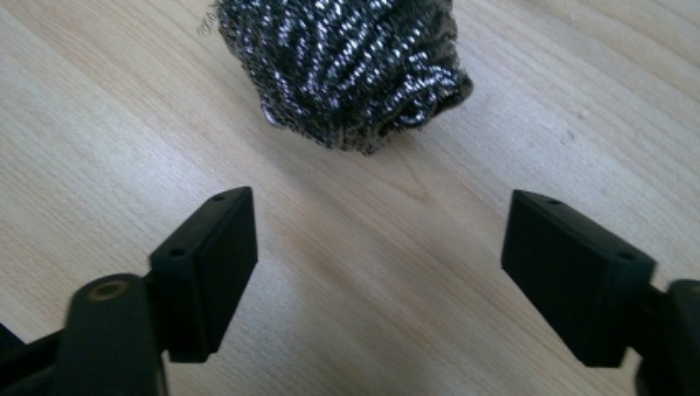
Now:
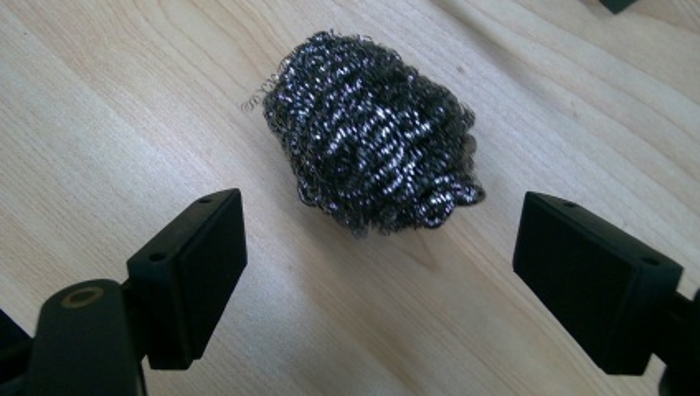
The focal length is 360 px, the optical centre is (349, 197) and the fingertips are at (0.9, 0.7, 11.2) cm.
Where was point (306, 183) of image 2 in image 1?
[266, 90]
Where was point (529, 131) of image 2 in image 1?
[518, 39]
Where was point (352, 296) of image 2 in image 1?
[343, 242]
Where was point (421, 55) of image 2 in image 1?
out of view
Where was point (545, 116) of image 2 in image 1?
[534, 20]
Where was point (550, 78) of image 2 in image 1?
out of view
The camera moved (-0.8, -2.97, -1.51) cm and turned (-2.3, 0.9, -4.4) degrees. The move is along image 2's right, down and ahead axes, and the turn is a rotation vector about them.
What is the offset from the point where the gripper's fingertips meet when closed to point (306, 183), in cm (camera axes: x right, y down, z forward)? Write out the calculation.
In image 1: (266, 90)
Lens distortion: small
Corrected for the turn = (266, 90) rotated by (2.3, -0.9, 4.4) degrees = (268, 67)
Shift in y = 67 - 183 = -116 px
Pixels from centre = 67 - 197 = -130 px
Depth = (focal length · move down - pixels from centre · move ahead) / shift = (360 · (-2.97) - (-130) · (-1.51)) / (-116) = (-1069.2 - 196.3) / (-116) = -1265.5 / (-116) = 10.9 cm
Right of the camera = (x - centre x) · depth / focal length = (306 - 349) · 10.9 / 360 = -1.3 cm
Down from the camera = (y - centre y) · depth / focal length = (183 - 197) · 10.9 / 360 = -0.4 cm
Offset = (right, down, depth) - fingertips = (-1.3, -0.4, 10.9) - (0.9, 0.7, 11.2) = (-2.2, -1.1, -0.3) cm
If I closed now, would that point be between the fingertips? maybe
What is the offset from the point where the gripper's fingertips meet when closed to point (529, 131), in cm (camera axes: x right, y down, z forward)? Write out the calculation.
In image 1: (518, 39)
Lens distortion: small
Corrected for the turn = (518, 39) rotated by (2.3, -0.9, 4.4) degrees = (526, 36)
Shift in y = 36 - 131 = -95 px
Pixels from centre = 36 - 197 = -161 px
Depth = (focal length · move down - pixels from centre · move ahead) / shift = (360 · (-2.97) - (-161) · (-1.51)) / (-95) = (-1069.2 - 243.11) / (-95) = -1312.31 / (-95) = 13.8 cm
Right of the camera = (x - centre x) · depth / focal length = (529 - 349) · 13.8 / 360 = 6.9 cm
Down from the camera = (y - centre y) · depth / focal length = (131 - 197) · 13.8 / 360 = -2.5 cm
Offset = (right, down, depth) - fingertips = (6.9, -2.5, 13.8) - (0.9, 0.7, 11.2) = (6.0, -3.2, 2.6) cm
If I closed now, would that point be between the fingertips? no
